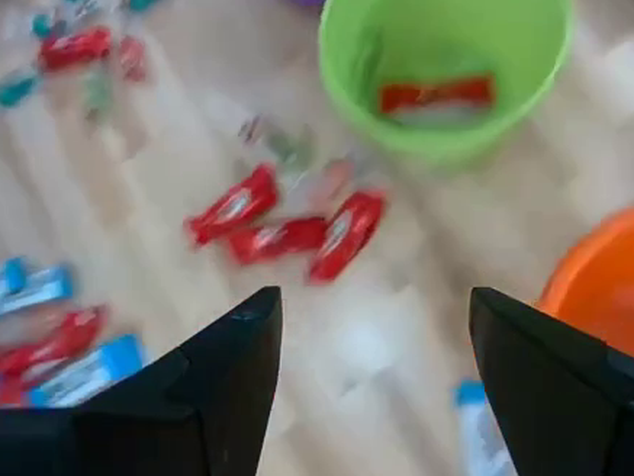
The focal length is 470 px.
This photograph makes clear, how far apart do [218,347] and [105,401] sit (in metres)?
0.02

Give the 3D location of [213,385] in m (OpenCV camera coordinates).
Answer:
(-0.013, 0.019, 0.063)

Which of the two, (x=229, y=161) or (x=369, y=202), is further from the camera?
(x=229, y=161)

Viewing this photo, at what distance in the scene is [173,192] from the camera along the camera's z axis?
1.430 ft

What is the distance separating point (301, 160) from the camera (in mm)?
405

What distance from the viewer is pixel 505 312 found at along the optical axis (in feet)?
0.30

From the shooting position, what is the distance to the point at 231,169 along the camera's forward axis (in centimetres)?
42.4

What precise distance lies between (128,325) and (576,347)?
413 mm

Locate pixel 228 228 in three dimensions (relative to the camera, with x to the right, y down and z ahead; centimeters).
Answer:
(-7.4, -0.8, 40.2)

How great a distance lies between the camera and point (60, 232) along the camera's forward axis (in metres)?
0.46

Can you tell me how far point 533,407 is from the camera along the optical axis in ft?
0.26

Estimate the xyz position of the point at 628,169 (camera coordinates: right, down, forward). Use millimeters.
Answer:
(229, -51, 331)

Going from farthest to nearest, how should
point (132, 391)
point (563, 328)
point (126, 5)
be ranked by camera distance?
1. point (126, 5)
2. point (563, 328)
3. point (132, 391)

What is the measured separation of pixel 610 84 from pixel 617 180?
0.248ft

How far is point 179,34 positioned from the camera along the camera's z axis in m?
0.46

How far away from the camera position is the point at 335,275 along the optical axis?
0.37 m

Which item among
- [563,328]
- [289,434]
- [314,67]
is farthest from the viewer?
[314,67]

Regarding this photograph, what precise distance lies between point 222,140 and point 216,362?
0.38 m

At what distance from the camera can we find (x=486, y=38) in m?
0.34

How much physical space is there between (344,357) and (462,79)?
0.24 meters

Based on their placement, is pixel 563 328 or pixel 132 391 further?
pixel 563 328

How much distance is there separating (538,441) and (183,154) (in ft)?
1.35

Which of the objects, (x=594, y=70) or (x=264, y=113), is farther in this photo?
(x=264, y=113)
